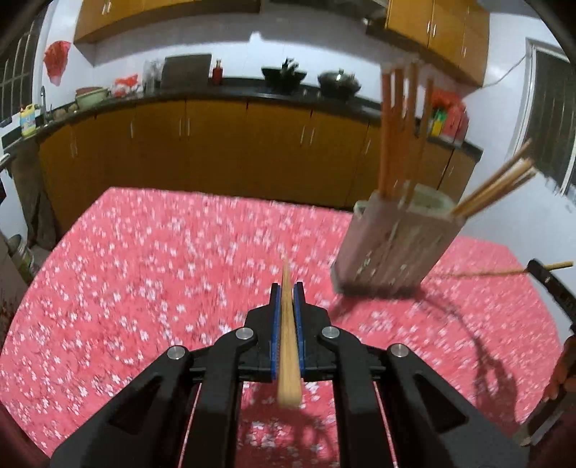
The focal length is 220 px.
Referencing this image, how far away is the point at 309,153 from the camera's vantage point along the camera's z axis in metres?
1.332

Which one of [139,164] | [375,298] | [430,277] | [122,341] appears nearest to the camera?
[122,341]

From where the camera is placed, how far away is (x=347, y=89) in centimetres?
124.9

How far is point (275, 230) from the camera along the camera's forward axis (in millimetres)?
356

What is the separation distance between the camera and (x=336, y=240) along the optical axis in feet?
1.192

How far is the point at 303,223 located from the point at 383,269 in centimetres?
17.3

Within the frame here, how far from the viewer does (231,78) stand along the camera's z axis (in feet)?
4.596

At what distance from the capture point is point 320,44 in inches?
49.93

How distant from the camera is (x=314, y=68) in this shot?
140.7 cm

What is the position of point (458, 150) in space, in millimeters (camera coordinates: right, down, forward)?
(1370, -671, 1298)

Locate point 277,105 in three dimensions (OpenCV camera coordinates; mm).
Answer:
(-58, -737, 1126)

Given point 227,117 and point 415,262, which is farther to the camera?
point 227,117

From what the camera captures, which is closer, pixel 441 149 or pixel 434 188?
pixel 441 149

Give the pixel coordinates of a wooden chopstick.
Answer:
(288, 342)

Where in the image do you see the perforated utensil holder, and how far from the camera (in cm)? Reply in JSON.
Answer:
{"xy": [396, 245], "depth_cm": 22.3}

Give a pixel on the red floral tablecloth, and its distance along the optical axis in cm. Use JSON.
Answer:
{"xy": [144, 288], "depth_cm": 22.6}

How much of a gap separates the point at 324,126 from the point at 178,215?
1.149 m

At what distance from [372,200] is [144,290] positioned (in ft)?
0.904

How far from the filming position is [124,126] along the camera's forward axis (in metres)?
1.047

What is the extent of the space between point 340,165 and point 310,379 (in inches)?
57.50
